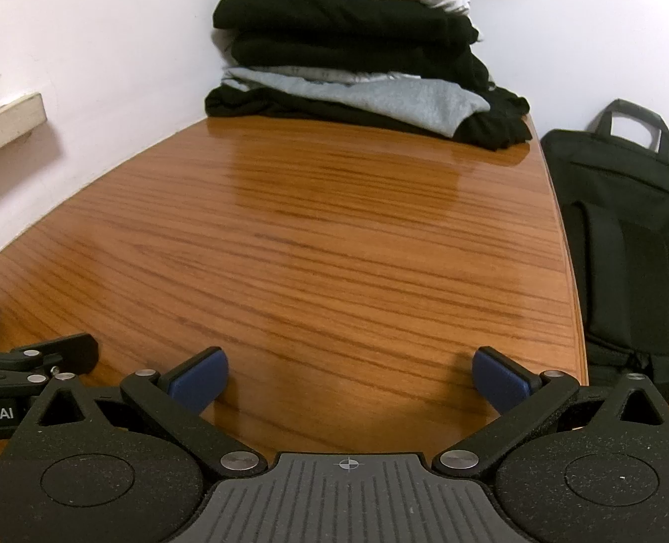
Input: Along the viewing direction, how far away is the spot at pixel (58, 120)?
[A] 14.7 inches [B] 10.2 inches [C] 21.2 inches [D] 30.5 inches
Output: B
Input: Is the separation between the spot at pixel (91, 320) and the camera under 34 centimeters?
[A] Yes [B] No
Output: A
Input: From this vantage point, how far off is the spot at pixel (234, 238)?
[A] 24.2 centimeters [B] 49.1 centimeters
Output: A
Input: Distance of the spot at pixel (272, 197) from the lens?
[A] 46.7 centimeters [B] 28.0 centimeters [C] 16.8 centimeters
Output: B
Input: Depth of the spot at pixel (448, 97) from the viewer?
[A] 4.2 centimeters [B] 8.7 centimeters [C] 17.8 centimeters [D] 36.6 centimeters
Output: D
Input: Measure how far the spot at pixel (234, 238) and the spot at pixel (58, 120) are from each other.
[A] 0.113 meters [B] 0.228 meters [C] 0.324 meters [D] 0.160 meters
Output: B
